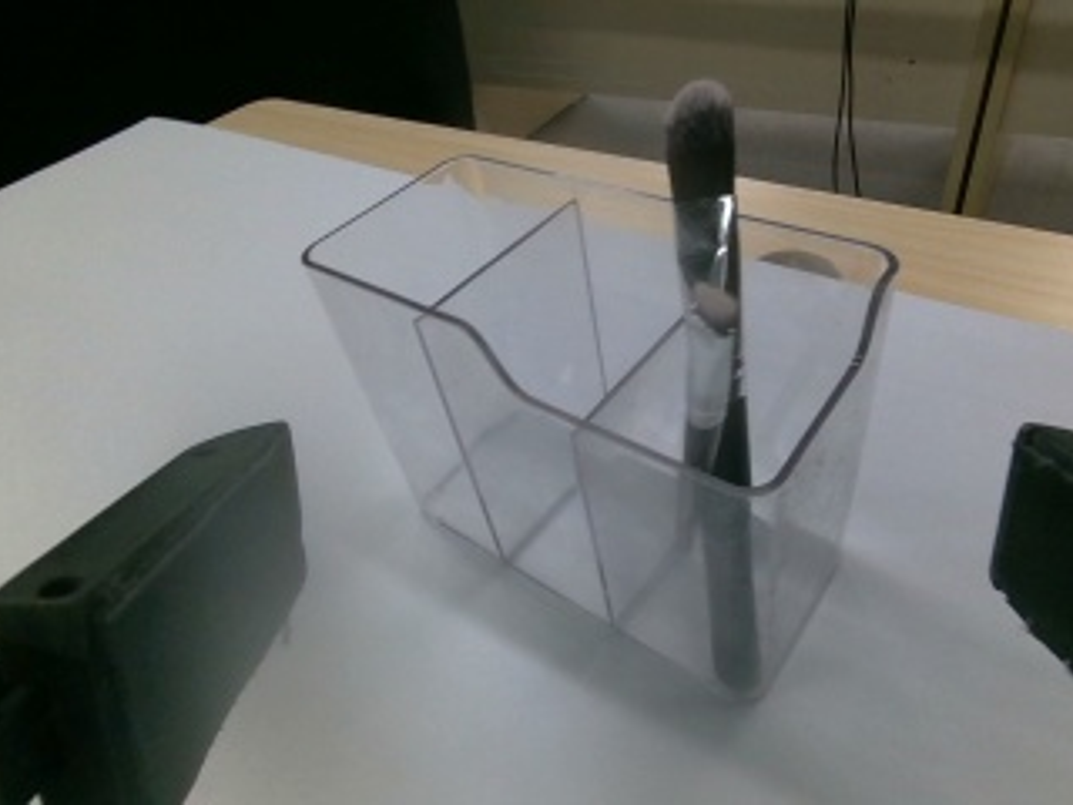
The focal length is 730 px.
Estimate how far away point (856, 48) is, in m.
1.239
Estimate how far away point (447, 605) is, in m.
0.219
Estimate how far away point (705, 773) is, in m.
0.175
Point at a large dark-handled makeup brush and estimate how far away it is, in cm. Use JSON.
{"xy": [702, 112], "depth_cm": 15.5}
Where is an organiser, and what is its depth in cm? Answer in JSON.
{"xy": [497, 280], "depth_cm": 17.7}
